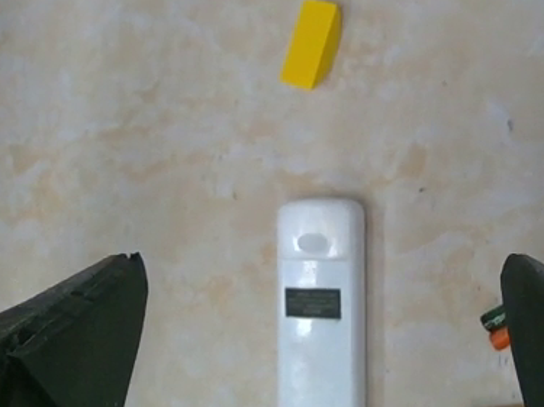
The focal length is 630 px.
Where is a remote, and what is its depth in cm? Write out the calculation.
Location: (321, 315)
Opposite edges: (277, 316), (364, 316)
Size in pixels = 364 − 277 = 87 px
Real size ≈ 5.3 cm
Distance = focal length × real size / size in pixels = 630 × 5.3 / 87 = 38.4 cm
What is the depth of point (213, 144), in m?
0.427
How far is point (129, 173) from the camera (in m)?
0.463
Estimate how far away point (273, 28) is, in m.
0.409
